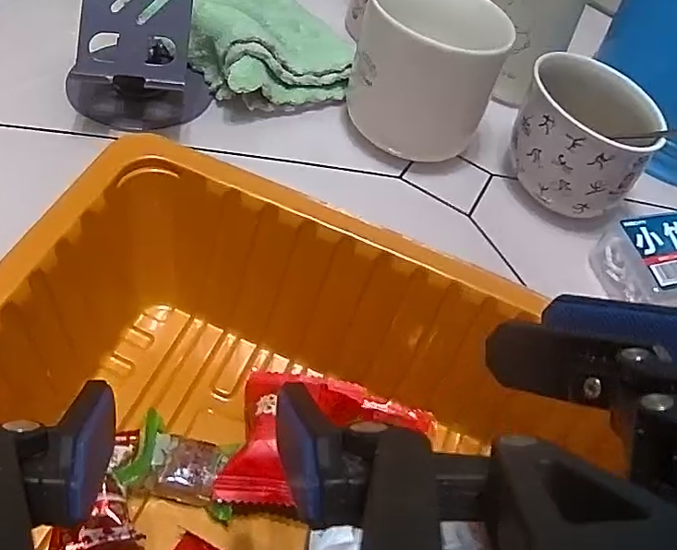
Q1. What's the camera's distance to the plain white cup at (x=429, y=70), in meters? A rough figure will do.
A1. 0.34 m

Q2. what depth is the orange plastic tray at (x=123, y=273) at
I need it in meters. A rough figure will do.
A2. 0.27 m

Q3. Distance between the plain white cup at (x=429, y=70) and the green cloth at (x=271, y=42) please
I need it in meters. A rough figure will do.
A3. 0.10 m

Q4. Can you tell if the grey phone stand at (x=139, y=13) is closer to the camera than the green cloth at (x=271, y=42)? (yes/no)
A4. yes

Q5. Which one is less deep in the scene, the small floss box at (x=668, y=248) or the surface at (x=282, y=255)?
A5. the surface at (x=282, y=255)

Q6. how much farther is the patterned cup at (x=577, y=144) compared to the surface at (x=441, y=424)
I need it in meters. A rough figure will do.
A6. 0.06 m

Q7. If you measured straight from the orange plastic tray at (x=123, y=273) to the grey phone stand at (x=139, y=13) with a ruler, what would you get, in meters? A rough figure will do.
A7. 0.15 m

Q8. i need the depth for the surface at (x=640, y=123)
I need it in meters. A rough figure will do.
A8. 0.38 m

